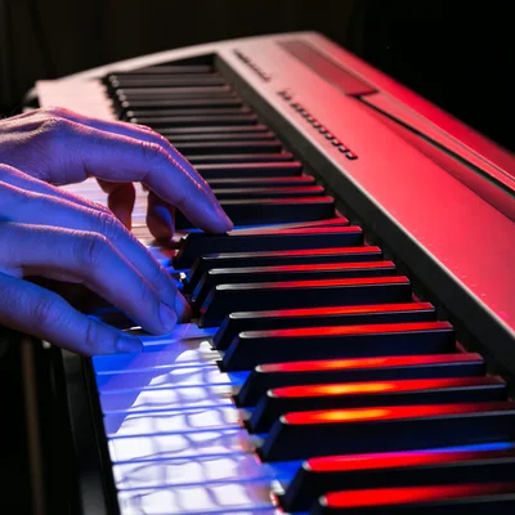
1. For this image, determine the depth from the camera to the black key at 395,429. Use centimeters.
Approximately 47.1 cm
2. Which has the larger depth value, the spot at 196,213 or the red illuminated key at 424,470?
The spot at 196,213
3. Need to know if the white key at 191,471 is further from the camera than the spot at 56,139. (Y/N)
N
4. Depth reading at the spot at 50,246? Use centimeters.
Approximately 55.1 cm
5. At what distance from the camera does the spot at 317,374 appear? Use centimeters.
Approximately 50.1 cm
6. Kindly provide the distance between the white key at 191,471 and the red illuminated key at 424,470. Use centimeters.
Approximately 7.7 cm
